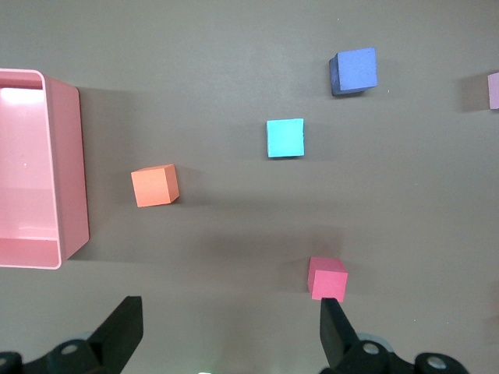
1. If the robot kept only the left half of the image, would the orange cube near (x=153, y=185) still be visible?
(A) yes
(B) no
A
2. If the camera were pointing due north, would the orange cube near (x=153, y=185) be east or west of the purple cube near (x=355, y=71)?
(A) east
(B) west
B
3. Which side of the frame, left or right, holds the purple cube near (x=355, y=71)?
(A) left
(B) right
B
